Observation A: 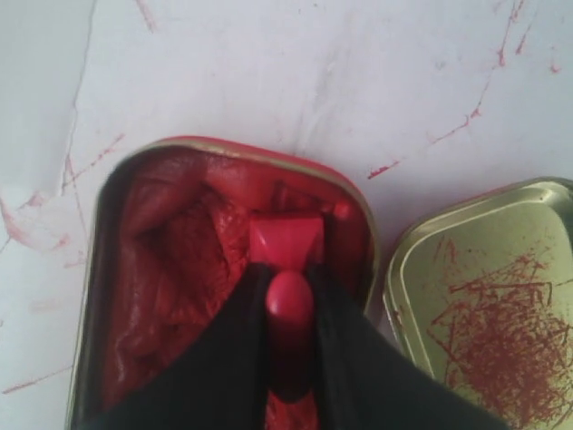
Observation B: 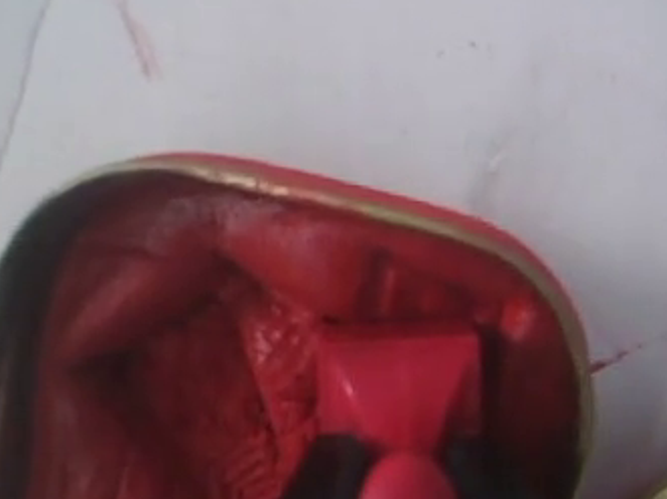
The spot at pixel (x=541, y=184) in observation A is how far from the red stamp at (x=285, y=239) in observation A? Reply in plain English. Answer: Looks like 10.1 centimetres.
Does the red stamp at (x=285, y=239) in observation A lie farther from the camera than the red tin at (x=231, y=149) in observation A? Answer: nope
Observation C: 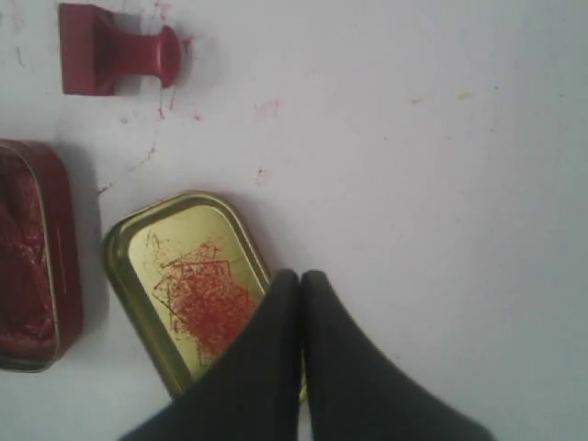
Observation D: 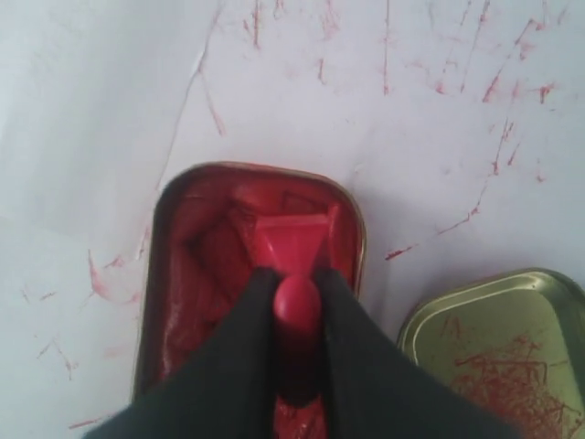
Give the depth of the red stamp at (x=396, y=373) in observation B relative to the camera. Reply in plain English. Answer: Approximately 11.4 centimetres.
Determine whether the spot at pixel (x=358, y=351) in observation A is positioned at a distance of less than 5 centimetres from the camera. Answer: nope
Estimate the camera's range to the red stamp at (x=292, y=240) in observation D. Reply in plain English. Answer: Depth: 11.2 centimetres.
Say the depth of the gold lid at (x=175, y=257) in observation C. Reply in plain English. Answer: 24.5 centimetres.
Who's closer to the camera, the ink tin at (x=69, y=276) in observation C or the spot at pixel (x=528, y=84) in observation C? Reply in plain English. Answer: Closer: the spot at pixel (x=528, y=84) in observation C
